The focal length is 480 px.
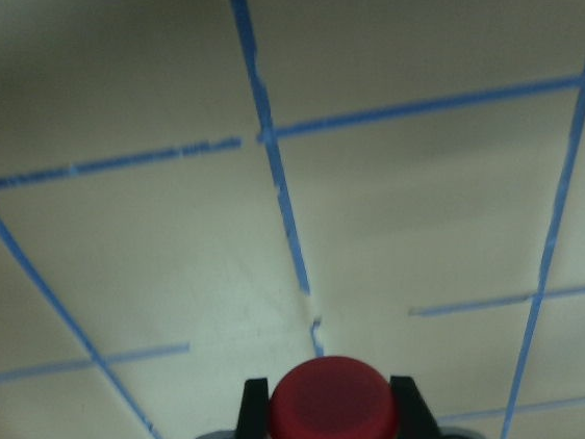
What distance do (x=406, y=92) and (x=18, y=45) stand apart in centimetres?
26.7

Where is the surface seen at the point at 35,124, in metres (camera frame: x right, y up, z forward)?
(-0.189, 0.070, 0.355)

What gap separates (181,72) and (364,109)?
0.134 m

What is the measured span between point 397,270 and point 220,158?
0.668ft

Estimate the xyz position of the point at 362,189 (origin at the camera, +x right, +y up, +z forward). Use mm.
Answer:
(59, 25, 403)

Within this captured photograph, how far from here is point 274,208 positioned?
16.01 inches

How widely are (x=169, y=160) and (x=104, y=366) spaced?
0.289 meters

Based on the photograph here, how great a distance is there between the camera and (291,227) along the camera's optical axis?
42.0 cm

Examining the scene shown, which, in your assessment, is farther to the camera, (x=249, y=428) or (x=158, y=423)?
(x=158, y=423)

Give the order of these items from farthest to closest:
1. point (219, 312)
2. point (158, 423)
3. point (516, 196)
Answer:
point (158, 423)
point (219, 312)
point (516, 196)

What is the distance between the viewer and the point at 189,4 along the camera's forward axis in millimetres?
307

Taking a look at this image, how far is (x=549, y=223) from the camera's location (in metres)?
0.434

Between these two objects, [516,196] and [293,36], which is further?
[516,196]

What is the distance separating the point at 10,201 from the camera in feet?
1.281

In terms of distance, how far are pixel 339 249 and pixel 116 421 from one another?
1.271ft

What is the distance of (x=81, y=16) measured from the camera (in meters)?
0.308

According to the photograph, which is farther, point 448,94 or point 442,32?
point 448,94

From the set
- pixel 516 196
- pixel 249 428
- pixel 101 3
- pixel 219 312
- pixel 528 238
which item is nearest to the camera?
pixel 249 428

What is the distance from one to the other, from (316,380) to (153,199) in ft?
0.951

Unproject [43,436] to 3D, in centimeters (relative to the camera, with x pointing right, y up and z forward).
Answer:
(-32.3, -28.1, 61.5)

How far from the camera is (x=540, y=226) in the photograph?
1.429 ft

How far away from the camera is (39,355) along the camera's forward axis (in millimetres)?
515

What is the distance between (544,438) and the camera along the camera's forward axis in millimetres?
695
